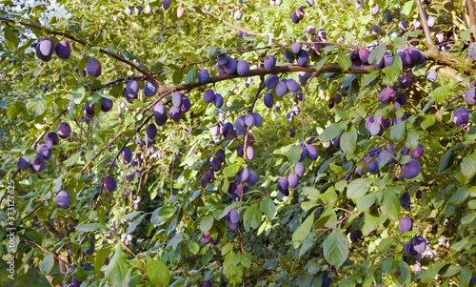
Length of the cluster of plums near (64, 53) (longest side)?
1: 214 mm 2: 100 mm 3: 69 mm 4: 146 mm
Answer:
4
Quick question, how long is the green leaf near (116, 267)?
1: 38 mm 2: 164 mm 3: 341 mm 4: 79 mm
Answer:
4
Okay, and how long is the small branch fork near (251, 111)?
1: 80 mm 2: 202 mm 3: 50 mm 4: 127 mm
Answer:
2
